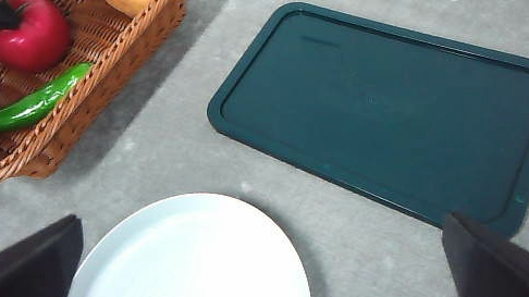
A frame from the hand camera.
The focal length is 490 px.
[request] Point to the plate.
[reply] <187, 287>
